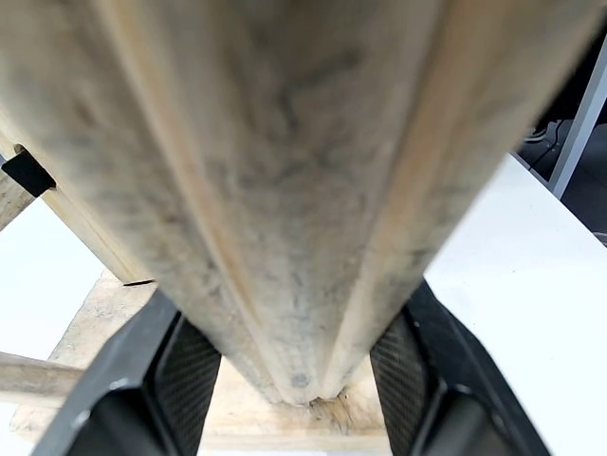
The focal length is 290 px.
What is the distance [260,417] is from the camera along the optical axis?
0.13 meters

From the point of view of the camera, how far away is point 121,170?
3.9 centimetres

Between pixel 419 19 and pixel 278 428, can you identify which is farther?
pixel 278 428

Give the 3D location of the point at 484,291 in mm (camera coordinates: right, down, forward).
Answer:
(123, 33, 197)

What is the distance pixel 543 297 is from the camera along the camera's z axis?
0.19 metres

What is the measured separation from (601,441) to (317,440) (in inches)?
5.30

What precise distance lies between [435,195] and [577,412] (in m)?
0.18

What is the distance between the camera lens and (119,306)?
0.22m

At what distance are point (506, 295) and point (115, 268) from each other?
0.28m

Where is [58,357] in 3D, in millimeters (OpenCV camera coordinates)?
(-180, 84, 209)

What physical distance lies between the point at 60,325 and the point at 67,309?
0.051ft

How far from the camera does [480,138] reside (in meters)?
0.04

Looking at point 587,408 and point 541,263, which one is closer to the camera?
point 587,408

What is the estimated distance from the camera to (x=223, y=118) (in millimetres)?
34

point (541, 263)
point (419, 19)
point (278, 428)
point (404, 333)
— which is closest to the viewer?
point (419, 19)

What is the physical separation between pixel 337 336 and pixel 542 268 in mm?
211

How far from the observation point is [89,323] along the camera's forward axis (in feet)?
0.73

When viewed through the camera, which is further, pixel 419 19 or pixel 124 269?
pixel 124 269

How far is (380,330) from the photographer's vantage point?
6.7cm

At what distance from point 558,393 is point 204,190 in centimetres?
19.8

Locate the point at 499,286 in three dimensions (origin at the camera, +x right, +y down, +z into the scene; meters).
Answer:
(0.135, 0.030, 0.198)

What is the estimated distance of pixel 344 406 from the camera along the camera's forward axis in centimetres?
12.7

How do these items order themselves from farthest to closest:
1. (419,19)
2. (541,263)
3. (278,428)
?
(541,263) → (278,428) → (419,19)
